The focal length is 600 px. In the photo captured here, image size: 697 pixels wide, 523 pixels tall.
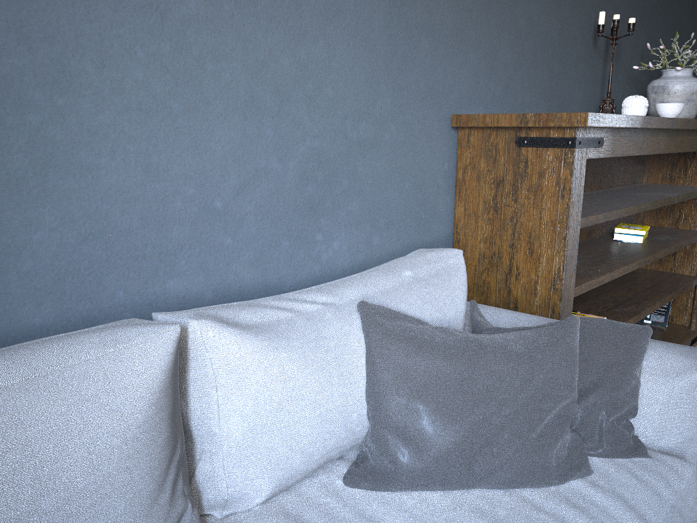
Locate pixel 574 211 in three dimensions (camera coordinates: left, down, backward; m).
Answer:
(-0.68, -0.18, -1.81)

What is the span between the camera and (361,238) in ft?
5.82

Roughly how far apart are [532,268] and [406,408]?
0.92 metres

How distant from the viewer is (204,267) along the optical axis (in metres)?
1.39

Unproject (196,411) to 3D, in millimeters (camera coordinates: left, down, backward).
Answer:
(281, 259, -1114)

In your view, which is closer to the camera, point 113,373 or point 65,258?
point 113,373

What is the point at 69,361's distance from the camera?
91 centimetres

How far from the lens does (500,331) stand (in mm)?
1456

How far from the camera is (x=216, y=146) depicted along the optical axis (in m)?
1.37

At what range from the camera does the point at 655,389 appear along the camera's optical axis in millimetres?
1415

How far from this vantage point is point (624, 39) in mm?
2953

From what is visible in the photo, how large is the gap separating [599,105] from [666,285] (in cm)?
96

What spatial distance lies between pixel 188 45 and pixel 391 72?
2.21ft

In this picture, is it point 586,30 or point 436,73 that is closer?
point 436,73

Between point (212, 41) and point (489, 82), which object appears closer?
point (212, 41)

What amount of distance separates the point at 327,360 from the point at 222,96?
2.10ft

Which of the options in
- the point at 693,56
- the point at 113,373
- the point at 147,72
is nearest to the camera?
the point at 113,373

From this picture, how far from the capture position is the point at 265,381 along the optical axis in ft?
3.60

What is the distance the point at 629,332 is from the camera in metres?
1.43

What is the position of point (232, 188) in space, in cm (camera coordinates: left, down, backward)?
(27, -19, -142)

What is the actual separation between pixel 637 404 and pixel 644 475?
0.56 feet

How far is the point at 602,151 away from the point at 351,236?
2.80 feet

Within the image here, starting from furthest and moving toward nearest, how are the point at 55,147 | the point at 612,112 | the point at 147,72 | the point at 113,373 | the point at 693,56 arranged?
the point at 693,56
the point at 612,112
the point at 147,72
the point at 55,147
the point at 113,373
